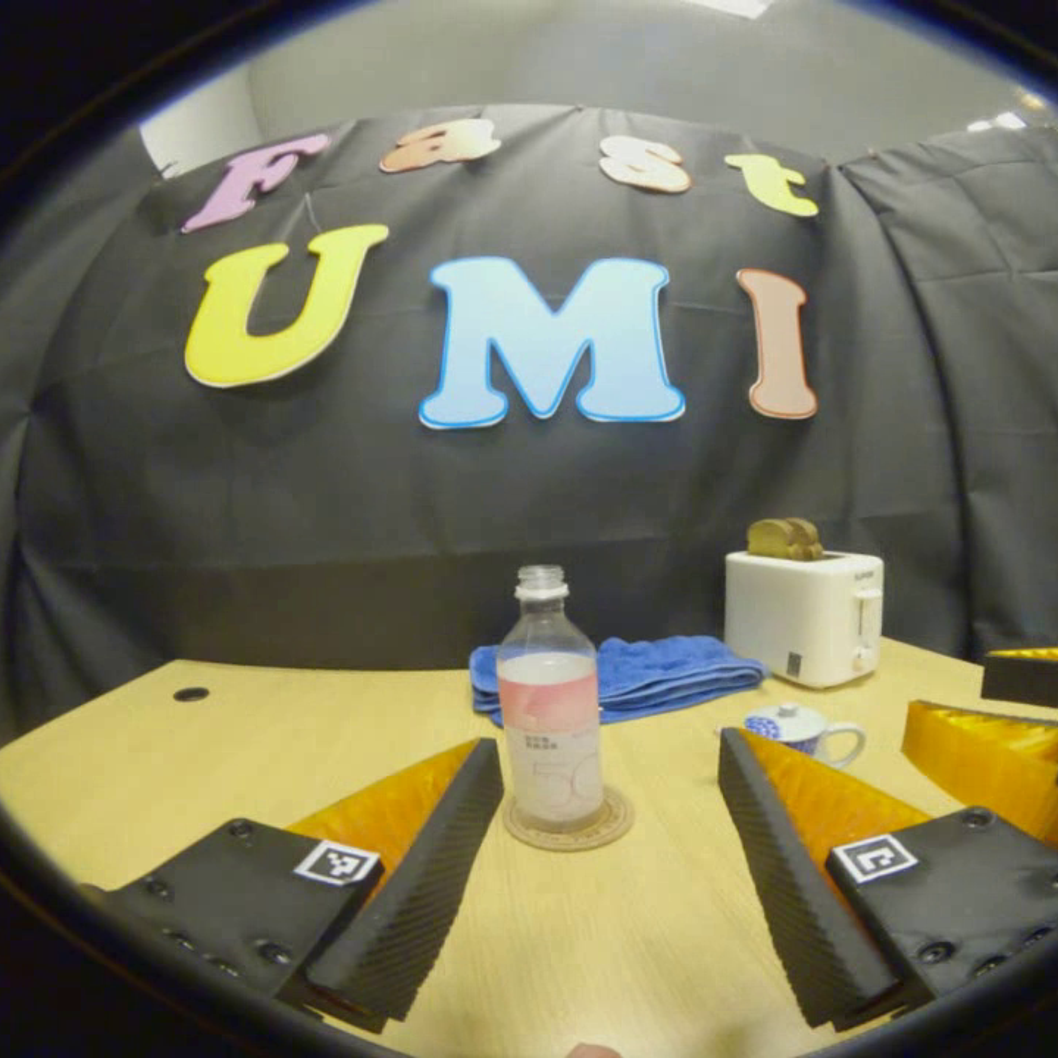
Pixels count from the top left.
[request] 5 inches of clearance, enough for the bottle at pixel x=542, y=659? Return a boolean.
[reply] true
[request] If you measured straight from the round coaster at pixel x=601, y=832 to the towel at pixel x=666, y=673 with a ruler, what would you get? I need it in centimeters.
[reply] 28.1 centimeters or so.
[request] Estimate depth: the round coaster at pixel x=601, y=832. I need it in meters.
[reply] 0.264 meters from the camera.
